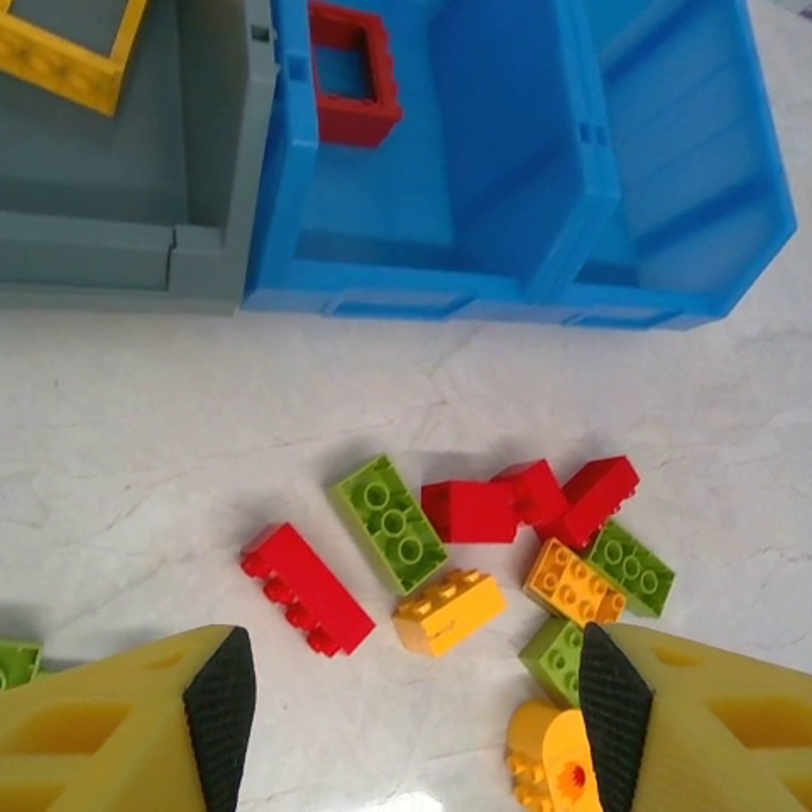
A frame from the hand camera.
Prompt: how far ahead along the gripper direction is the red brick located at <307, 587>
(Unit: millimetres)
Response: 159

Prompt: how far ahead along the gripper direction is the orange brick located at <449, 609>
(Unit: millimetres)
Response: 177

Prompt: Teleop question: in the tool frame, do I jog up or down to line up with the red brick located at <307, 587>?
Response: down

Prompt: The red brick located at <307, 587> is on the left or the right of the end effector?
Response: left

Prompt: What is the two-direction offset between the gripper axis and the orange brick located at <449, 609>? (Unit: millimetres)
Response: right by 18; down by 155

